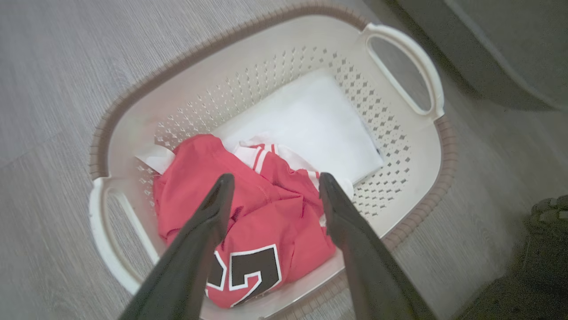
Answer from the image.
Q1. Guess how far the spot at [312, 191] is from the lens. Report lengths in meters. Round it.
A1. around 0.24 m

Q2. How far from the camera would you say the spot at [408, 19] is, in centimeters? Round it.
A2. around 42 cm

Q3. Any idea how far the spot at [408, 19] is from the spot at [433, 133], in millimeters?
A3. around 339 mm

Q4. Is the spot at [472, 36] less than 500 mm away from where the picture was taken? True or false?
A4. true

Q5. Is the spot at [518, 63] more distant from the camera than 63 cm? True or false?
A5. false

